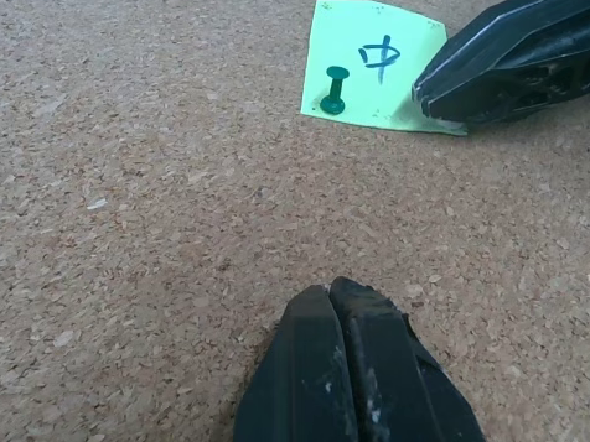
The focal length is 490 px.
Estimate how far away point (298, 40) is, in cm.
17.4
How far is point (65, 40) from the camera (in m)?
0.156
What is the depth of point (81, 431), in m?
0.084
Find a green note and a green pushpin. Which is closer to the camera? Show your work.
Green note: pixel (384, 42), depth ≈ 18.0 cm
Green pushpin: pixel (332, 104), depth ≈ 14.7 cm
Depths: 14.7 < 18.0
Closer to the camera: green pushpin
